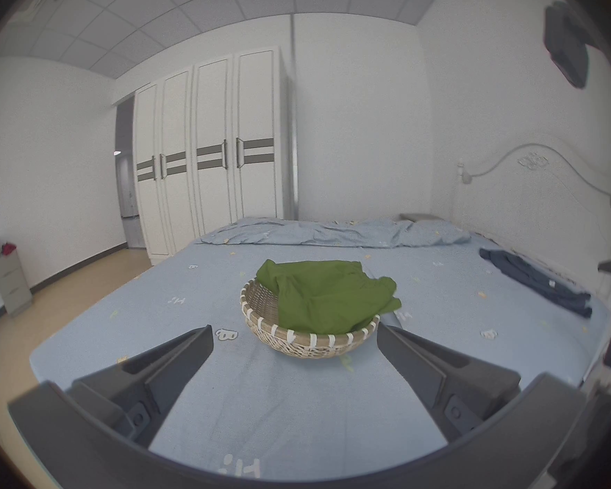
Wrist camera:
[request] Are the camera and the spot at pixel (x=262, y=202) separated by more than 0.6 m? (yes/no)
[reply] yes
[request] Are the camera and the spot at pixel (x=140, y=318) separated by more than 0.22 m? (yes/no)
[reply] yes
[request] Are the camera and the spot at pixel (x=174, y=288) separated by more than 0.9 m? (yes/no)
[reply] no
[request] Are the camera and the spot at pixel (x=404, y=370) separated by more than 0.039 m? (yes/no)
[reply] yes
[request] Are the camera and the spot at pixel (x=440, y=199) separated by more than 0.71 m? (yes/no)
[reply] yes
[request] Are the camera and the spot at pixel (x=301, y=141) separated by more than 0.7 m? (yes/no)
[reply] yes
